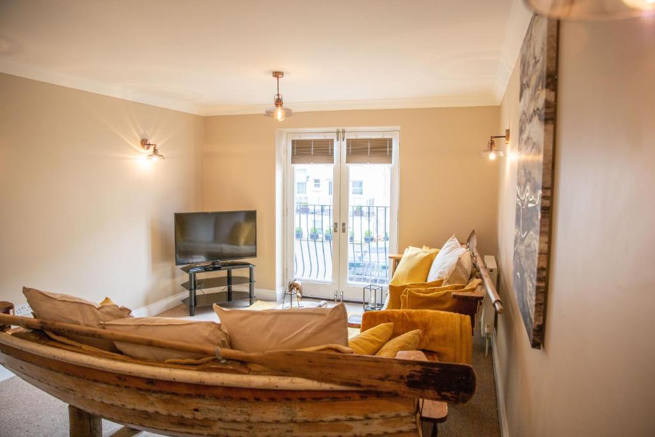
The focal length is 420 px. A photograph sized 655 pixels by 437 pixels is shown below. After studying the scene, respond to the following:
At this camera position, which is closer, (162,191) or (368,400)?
(368,400)

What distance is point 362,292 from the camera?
537cm

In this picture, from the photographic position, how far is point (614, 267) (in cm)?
83

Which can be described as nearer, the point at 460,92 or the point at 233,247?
the point at 460,92

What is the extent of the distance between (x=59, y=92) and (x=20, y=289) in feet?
5.67

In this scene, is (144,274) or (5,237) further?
(144,274)

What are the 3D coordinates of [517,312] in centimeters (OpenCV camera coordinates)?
(102, 51, 227)

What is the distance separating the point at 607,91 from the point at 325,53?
2.43 metres

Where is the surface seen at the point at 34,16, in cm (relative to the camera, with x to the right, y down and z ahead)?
(-170, -117, 244)

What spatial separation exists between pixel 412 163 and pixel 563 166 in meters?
3.64

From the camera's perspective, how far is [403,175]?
493 cm

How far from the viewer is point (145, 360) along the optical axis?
1.57m

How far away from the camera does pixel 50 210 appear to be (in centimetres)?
368

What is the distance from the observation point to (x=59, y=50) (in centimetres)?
307

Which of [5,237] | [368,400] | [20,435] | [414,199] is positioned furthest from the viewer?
[414,199]

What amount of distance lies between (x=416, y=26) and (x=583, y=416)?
7.34 feet

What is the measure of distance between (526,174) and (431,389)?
114 centimetres

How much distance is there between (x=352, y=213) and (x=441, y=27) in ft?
9.85

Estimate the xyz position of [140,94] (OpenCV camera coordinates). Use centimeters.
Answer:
(-201, -133, 452)

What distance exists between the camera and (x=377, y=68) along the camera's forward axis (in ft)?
11.5

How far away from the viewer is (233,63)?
3334mm

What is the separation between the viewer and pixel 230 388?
4.49 feet

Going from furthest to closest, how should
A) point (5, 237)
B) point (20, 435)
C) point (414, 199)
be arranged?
point (414, 199) > point (5, 237) > point (20, 435)
